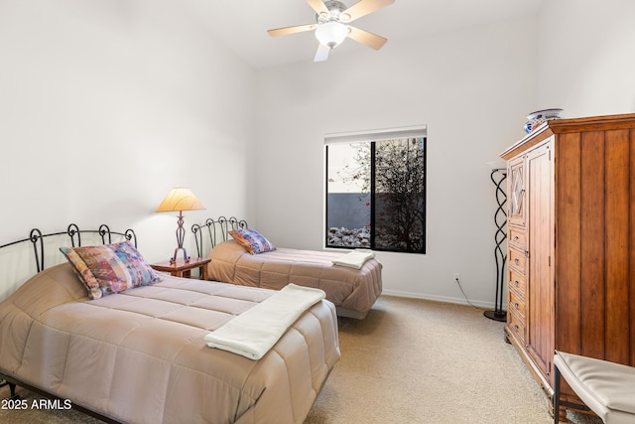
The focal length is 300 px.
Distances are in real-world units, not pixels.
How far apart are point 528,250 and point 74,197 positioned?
3603mm

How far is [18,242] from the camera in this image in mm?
2084

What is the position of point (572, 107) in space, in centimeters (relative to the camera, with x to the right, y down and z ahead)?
(224, -92, 260)

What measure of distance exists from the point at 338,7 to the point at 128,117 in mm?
2203

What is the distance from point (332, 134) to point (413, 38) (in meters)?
1.62

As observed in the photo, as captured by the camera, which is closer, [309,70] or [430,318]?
[430,318]

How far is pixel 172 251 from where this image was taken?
338 cm

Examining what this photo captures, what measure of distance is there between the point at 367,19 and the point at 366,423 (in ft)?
12.8

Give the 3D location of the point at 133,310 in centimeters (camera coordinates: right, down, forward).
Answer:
(-108, 58, 175)

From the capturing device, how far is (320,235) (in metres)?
4.52

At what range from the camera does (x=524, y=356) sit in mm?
2246

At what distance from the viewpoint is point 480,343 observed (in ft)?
8.91

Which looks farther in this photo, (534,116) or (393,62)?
(393,62)

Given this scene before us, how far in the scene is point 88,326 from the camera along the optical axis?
157cm

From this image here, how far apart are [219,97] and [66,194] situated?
232 centimetres

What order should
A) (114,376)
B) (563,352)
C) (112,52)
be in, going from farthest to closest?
1. (112,52)
2. (563,352)
3. (114,376)

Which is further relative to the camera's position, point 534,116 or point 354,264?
point 354,264

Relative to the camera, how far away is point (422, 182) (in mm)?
4242

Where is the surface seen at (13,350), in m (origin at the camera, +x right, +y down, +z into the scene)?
(-1.76, 0.80, 1.71)

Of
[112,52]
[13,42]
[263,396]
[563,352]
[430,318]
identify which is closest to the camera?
[263,396]

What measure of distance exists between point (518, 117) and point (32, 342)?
475 centimetres

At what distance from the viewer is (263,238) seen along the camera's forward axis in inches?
157

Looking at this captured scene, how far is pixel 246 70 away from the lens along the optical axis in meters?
4.64
